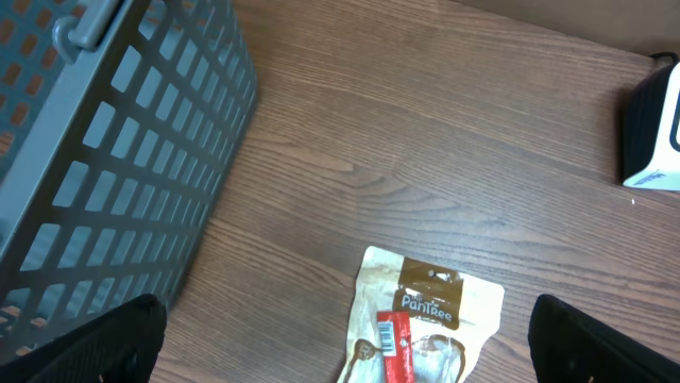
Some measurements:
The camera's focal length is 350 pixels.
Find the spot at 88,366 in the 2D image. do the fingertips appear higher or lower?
higher
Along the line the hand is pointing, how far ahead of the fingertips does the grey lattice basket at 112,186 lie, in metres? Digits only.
0.123
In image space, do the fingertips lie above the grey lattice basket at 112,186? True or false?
false
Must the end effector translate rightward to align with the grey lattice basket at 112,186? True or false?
false
